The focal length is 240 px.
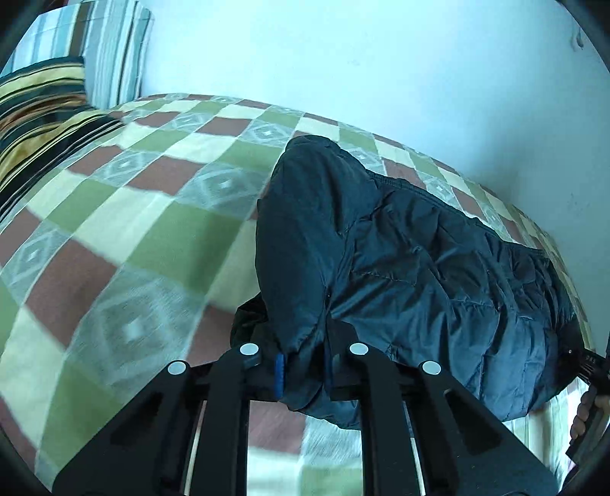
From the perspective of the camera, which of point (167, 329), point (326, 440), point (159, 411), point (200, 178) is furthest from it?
point (200, 178)

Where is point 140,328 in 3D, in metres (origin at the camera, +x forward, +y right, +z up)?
(0.144, -0.129, -0.065)

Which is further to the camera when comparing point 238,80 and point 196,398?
point 238,80

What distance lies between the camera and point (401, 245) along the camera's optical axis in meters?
0.223

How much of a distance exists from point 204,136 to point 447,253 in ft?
1.459

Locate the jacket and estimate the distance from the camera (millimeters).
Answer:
(419, 267), 204 millimeters

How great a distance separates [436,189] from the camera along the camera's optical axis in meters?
0.450

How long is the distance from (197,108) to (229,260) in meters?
0.511

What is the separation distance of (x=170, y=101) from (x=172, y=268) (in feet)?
2.082

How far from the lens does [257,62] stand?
53.3 cm

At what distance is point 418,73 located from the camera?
0.474 meters

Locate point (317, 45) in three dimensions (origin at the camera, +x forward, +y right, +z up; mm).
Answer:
(480, 35, 561)

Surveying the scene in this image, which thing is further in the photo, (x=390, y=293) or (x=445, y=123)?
(x=445, y=123)

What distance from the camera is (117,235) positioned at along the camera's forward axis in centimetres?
19.5

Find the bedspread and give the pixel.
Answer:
(133, 229)

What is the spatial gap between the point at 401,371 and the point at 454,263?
21.4 centimetres

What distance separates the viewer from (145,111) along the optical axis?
45.1 centimetres

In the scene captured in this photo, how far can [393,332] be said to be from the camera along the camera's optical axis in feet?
0.495

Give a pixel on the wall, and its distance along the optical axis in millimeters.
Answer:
(343, 57), 493 millimeters

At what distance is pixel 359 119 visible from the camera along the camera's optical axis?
606 mm
